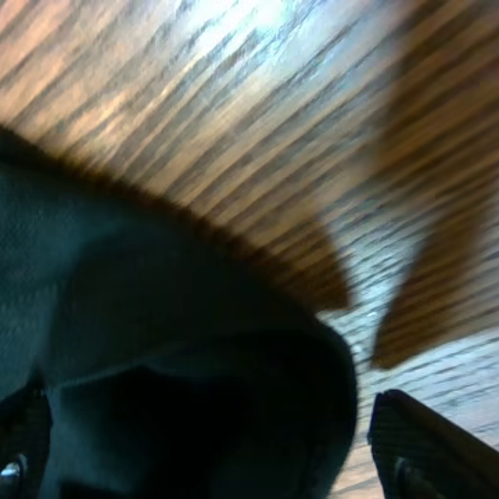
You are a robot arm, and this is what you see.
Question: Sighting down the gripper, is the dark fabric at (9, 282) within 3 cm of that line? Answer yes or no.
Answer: no

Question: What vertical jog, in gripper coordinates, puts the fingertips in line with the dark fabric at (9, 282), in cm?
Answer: You'd move 2.0 cm up.

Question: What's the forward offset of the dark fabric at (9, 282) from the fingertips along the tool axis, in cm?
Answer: Roughly 2.0 cm ahead of the tips.

